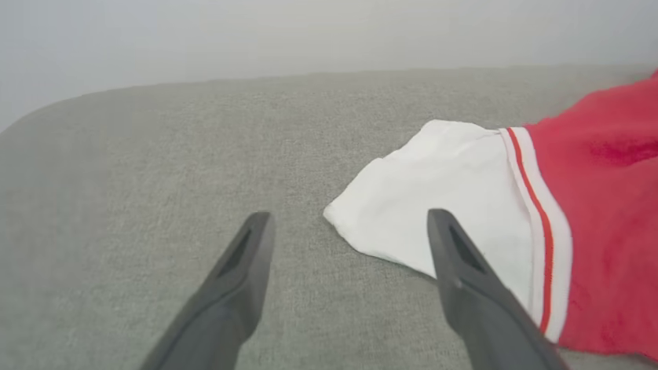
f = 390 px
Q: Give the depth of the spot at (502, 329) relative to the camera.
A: 7 centimeters
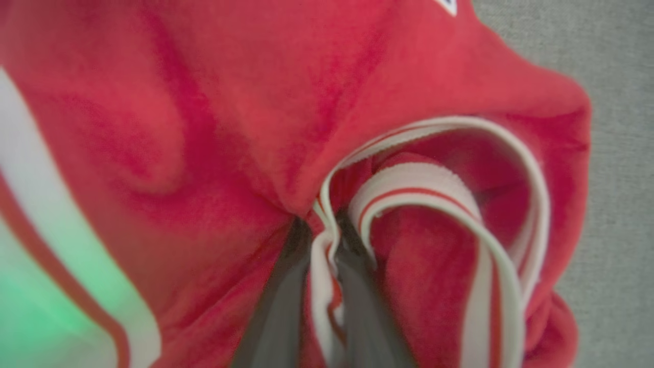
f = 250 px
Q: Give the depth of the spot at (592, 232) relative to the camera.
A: 10 centimeters
